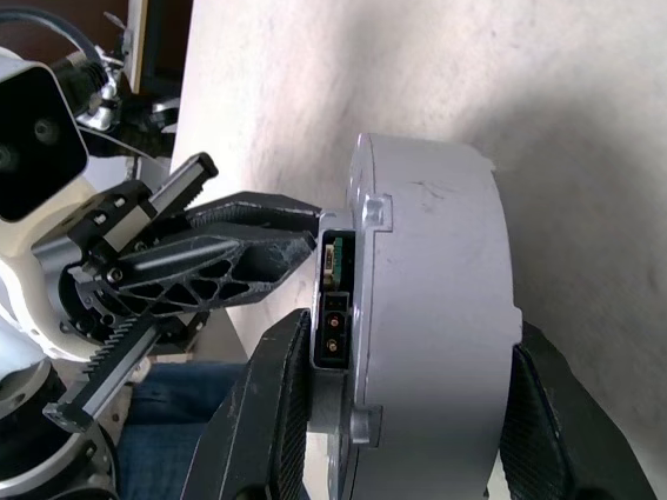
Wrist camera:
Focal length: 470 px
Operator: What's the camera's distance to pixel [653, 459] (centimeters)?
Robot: 8.6 centimeters
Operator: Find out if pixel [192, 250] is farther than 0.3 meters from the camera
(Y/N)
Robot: N
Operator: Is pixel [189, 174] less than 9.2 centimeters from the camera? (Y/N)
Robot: N
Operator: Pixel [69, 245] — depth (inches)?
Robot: 6.0 inches
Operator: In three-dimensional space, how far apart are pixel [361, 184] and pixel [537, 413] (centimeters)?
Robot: 4.8 centimeters
